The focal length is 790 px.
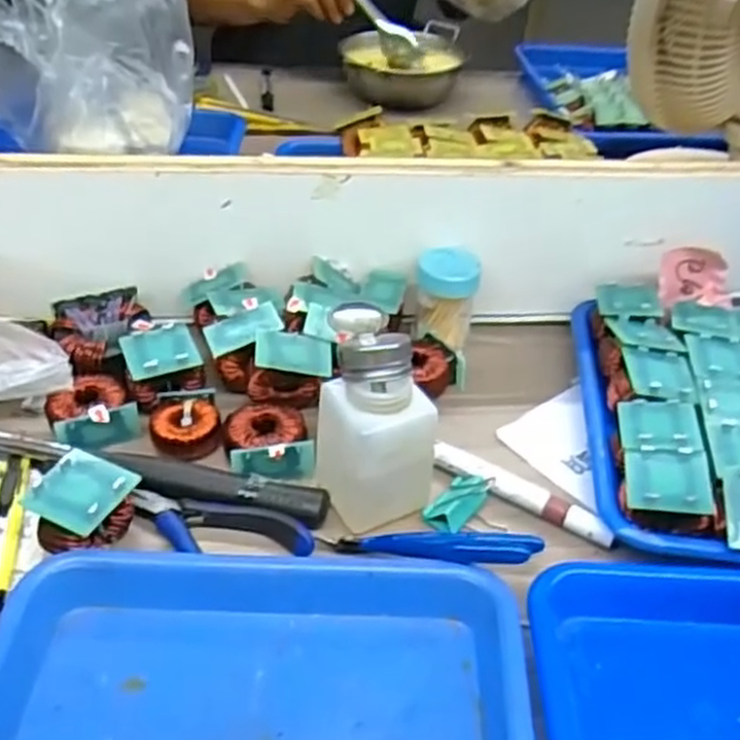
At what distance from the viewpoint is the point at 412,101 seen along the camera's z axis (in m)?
1.049

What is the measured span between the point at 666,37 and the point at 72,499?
0.639 metres

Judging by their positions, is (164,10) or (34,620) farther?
(164,10)

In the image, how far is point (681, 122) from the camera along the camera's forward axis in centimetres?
71.9

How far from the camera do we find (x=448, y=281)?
1.848 ft

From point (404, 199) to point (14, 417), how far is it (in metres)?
0.309

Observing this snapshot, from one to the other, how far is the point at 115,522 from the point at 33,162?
26.3 cm

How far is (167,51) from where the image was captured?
2.563 ft

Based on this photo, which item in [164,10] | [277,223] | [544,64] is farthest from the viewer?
[544,64]

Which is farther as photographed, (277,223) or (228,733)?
(277,223)

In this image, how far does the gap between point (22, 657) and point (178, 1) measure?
63.0 centimetres

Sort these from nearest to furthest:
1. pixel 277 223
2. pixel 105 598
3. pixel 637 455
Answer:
pixel 105 598, pixel 637 455, pixel 277 223

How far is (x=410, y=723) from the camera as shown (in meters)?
0.367

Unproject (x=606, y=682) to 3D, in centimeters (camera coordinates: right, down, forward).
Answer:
(11.7, 15.4, 39.0)

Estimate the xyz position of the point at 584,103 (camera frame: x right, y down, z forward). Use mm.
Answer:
(264, -329, 974)

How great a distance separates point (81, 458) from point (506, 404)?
0.289 meters

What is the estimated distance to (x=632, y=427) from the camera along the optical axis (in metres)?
0.481

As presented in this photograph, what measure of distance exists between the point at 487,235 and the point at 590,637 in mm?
308

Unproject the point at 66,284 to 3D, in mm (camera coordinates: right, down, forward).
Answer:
(-225, -63, 584)

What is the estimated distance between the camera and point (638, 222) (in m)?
0.600

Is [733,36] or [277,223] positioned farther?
[733,36]

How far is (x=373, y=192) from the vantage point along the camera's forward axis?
1.866 ft

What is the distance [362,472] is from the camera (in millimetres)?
436
